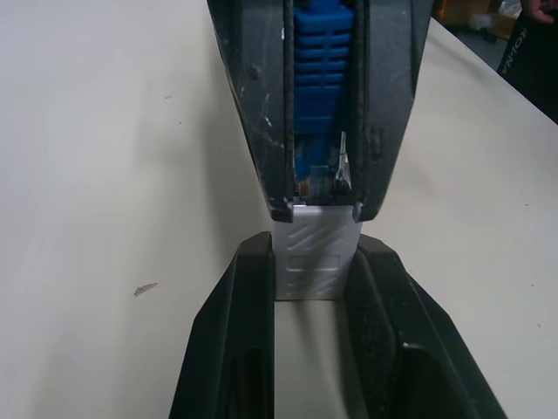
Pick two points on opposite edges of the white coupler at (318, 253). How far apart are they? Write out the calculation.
Real size ≈ 1.8 cm
Endpoints: (274, 253), (353, 253)
Size in pixels = 353 - 274 = 79 px
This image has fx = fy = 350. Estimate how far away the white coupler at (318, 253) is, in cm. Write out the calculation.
Depth = focal length × real size / size in pixels = 350 × 1.8 / 79 = 8.0 cm
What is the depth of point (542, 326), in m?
0.094
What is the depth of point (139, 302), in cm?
9.8
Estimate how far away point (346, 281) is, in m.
0.087
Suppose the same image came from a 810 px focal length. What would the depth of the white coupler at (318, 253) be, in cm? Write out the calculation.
Depth = focal length × real size / size in pixels = 810 × 1.8 / 79 = 18.5 cm
